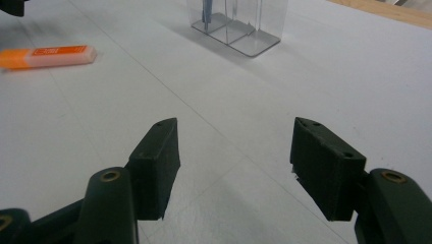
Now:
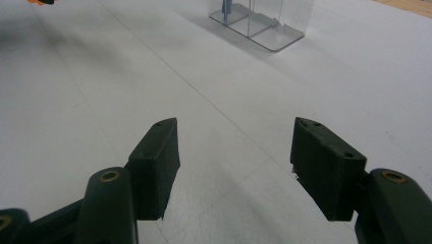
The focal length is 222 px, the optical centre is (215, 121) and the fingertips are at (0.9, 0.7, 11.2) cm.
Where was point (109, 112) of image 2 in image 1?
[94, 120]
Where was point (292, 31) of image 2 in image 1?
[268, 36]
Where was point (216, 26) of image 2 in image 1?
[198, 35]
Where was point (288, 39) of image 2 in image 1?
[265, 44]
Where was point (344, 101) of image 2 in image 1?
[317, 100]
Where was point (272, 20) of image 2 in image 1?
[248, 27]
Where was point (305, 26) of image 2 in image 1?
[280, 32]
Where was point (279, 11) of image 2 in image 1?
[255, 18]
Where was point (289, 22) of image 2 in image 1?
[265, 28]
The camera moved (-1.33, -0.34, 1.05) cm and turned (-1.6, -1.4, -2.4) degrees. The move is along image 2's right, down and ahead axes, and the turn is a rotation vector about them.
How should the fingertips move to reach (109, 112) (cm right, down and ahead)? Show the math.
In image 1: (94, 120)
Lens distortion: small
Without the rotation = (94, 120) rotated by (1.6, 1.4, 2.4) degrees = (101, 109)
Disparity in x = 101 - 109 = -8 px, too small to triangulate
Depth by eye: about 20.9 cm
Right of the camera = (x - centre x) * depth / focal length = (109 - 215) * 20.9 / 222 = -10.0 cm
Down from the camera = (y - centre y) * depth / focal length = (112 - 121) * 20.9 / 222 = -0.8 cm
Offset = (right, down, depth) - fingertips = (-10.0, -0.8, 20.9) - (0.9, 0.7, 11.2) = (-10.9, -1.5, 9.7) cm
Is that point where the fingertips would close? no
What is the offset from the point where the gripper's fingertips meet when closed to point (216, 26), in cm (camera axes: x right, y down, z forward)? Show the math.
In image 1: (198, 35)
Lens distortion: small
Without the rotation = (198, 35) rotated by (1.6, 1.4, 2.4) degrees = (207, 27)
Disparity in x = 207 - 216 = -9 px, too small to triangulate
Depth by eye: about 29.5 cm
Right of the camera = (x - centre x) * depth / focal length = (216 - 215) * 29.5 / 222 = 0.1 cm
Down from the camera = (y - centre y) * depth / focal length = (26 - 121) * 29.5 / 222 = -12.6 cm
Offset = (right, down, depth) - fingertips = (0.1, -12.6, 29.5) - (0.9, 0.7, 11.2) = (-0.8, -13.3, 18.3) cm
Is that point where the fingertips would close? no
